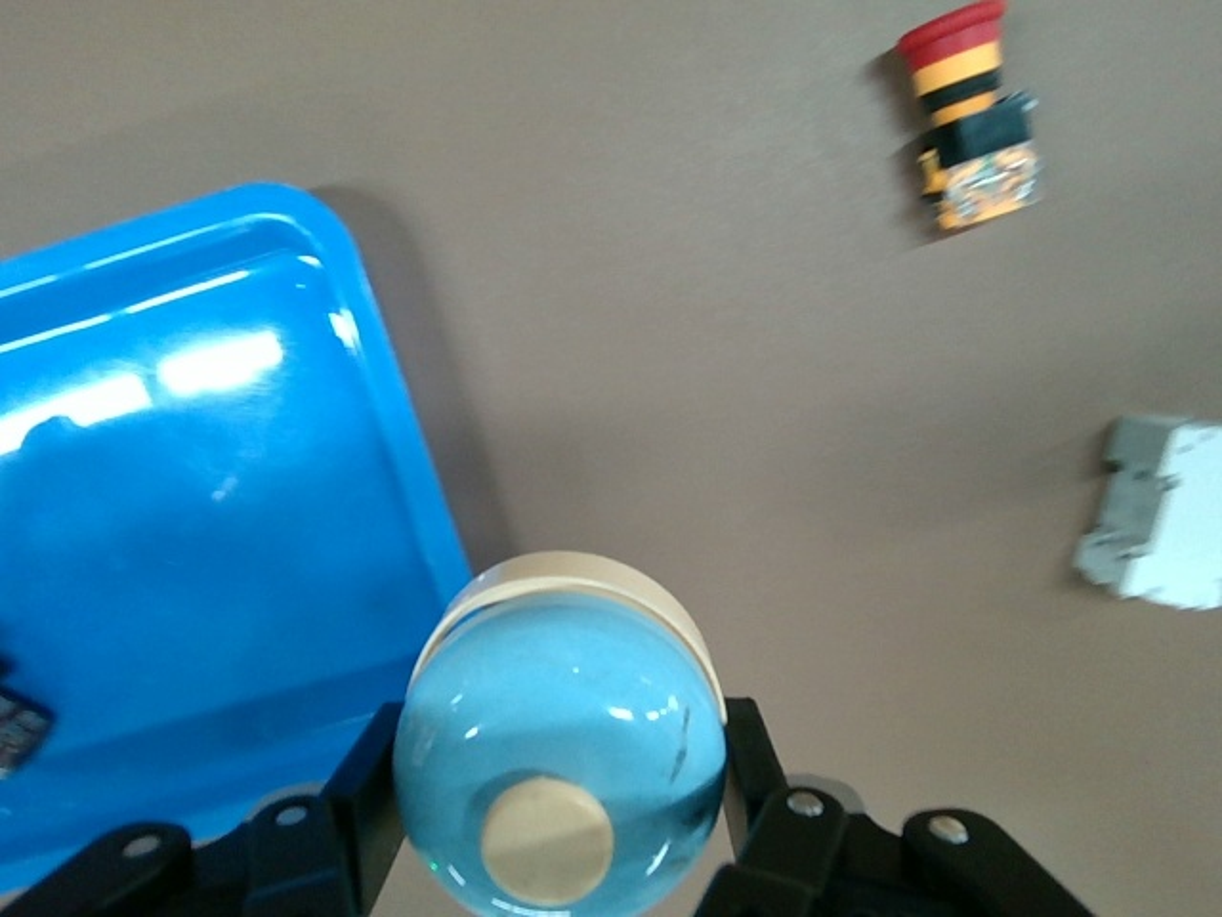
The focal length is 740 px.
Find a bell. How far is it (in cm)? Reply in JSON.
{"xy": [573, 688], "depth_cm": 11.7}
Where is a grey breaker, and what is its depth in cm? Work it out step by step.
Location: (1154, 514)
Edges: (1147, 417), (1147, 600)
Span in the image = 600 − 417 = 183 px
Real span ≈ 7.9 cm
Distance from the camera = focal length × real span / span in the image = 740 × 7.9 / 183 = 31.9 cm
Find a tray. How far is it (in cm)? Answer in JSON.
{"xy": [172, 495], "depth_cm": 33.7}
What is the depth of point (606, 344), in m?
0.326
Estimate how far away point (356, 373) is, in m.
0.325
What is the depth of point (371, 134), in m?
0.308
